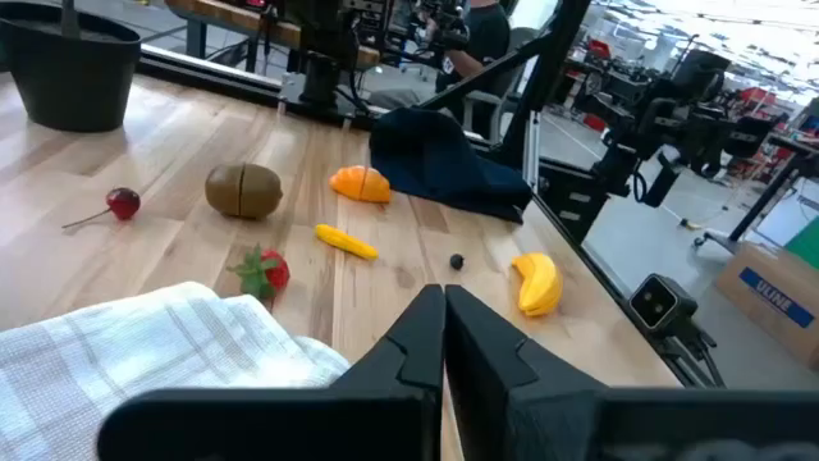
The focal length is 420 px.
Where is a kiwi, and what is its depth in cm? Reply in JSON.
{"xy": [243, 186], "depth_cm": 37.3}
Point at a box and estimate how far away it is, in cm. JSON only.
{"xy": [769, 281], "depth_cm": 276.8}
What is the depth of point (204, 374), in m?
0.22
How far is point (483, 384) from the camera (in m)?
0.07
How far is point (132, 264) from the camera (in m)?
0.30
